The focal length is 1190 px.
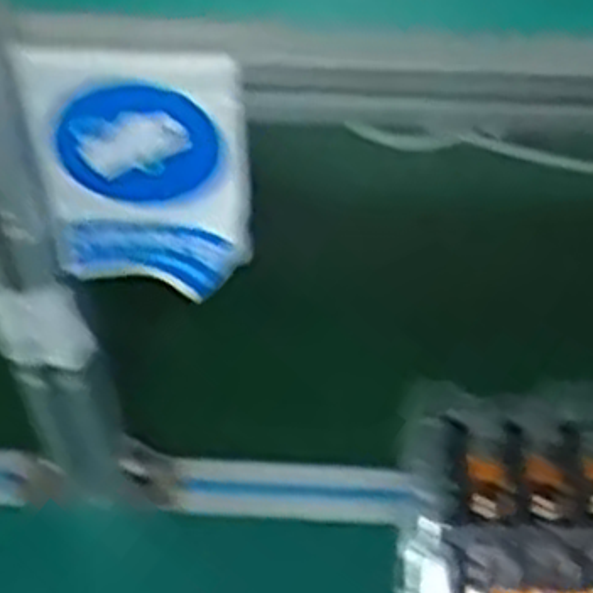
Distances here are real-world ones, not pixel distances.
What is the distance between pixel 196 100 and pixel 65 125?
0.068 meters

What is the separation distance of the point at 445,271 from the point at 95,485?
300mm

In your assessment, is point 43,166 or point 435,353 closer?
point 43,166

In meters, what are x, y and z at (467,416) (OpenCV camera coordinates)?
(0.105, 0.074, 0.728)

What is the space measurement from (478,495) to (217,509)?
25.4 centimetres

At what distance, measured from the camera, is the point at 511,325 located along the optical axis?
915mm

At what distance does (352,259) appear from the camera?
36.31 inches

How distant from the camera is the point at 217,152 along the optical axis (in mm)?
590

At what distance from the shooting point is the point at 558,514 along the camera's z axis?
26.81 inches

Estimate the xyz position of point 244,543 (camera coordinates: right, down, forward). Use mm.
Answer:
(-35, 166, 798)

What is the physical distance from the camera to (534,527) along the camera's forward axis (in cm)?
67.8

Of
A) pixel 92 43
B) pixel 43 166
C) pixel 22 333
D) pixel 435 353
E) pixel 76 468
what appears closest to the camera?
pixel 92 43

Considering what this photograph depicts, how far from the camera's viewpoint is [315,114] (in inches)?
23.07

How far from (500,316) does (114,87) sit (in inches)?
17.43

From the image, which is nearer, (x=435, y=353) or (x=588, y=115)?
(x=588, y=115)

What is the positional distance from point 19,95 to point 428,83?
0.625 ft

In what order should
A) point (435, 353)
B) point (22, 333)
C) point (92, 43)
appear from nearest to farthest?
point (92, 43), point (22, 333), point (435, 353)

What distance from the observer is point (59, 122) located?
0.582m

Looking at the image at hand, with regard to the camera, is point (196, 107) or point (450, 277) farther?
point (450, 277)

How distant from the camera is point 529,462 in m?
0.702

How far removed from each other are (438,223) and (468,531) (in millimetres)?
258

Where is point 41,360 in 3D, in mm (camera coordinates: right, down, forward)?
(-149, 38, 701)

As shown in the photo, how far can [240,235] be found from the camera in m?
0.629
